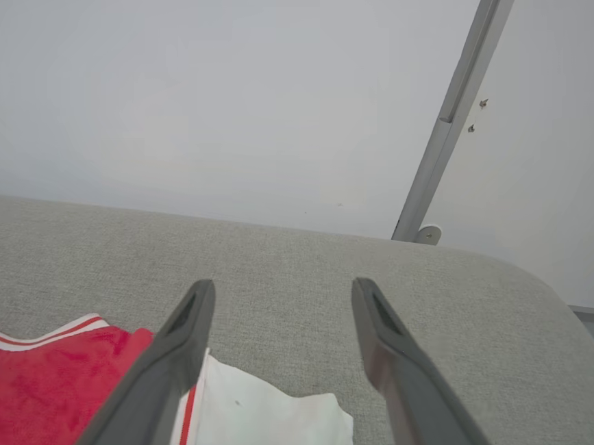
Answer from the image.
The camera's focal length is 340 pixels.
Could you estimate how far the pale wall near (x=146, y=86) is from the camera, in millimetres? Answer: 437 millimetres
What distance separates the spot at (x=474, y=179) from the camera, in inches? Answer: 22 inches
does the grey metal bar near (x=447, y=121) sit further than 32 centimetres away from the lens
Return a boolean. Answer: true
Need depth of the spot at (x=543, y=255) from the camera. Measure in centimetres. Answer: 64 centimetres
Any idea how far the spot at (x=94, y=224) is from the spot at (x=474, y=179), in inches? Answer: 21 inches
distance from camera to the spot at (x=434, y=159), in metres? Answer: 0.52 metres
